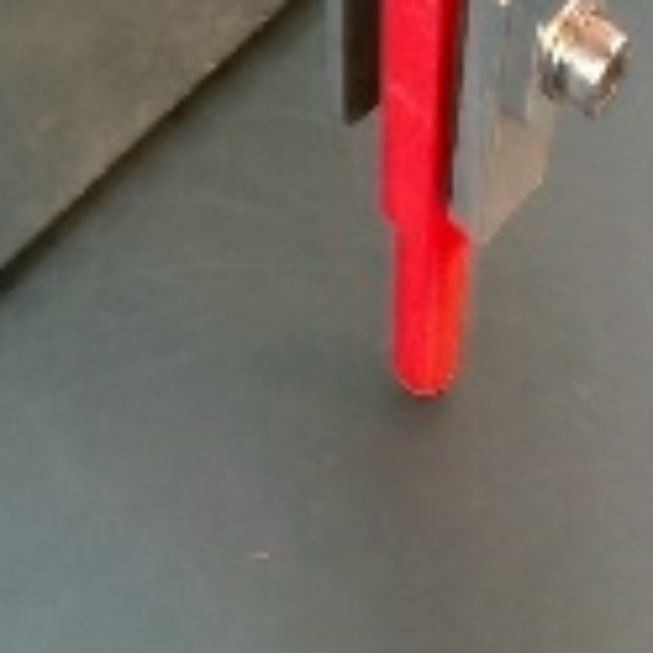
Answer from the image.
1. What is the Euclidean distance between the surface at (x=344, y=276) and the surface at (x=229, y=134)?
Approximately 5.3 centimetres.
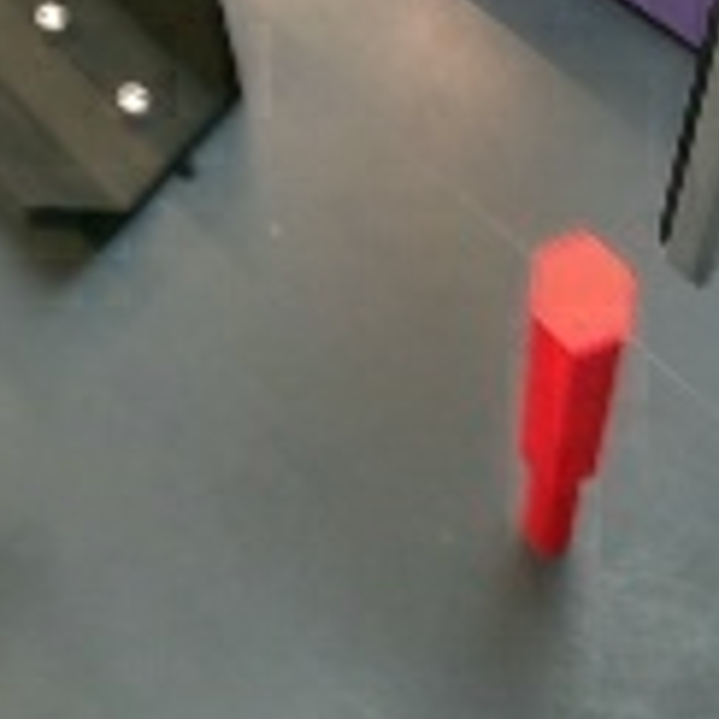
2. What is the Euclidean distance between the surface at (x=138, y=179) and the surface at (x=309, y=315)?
Approximately 7.5 centimetres.
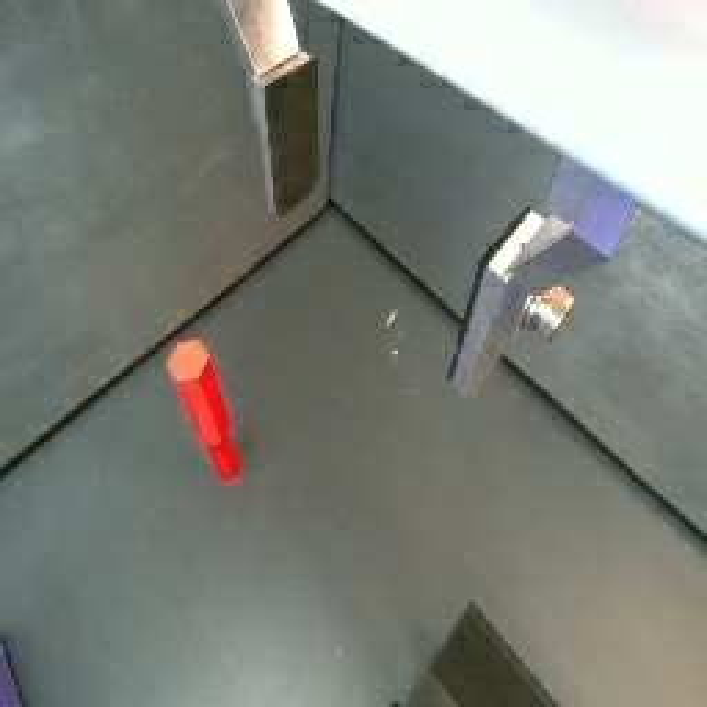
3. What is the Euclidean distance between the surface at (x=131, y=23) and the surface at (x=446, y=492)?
Approximately 36.0 centimetres.
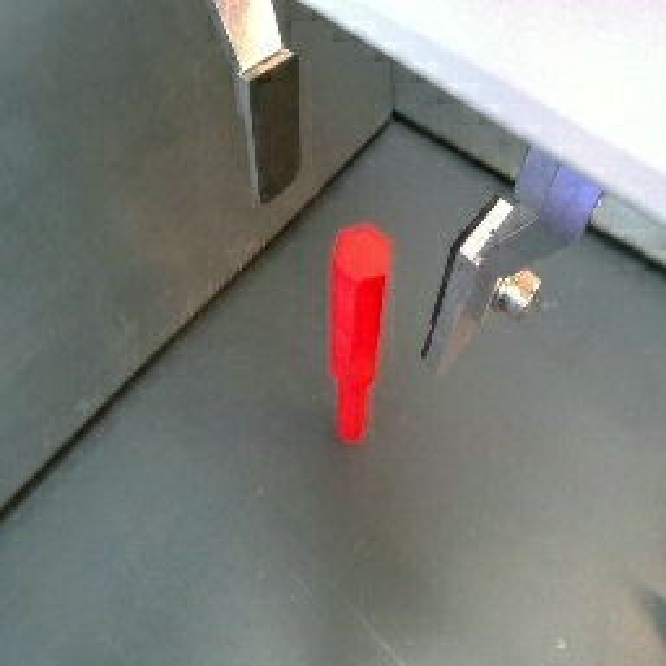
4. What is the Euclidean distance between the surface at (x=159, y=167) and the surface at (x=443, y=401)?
Approximately 19.5 centimetres.
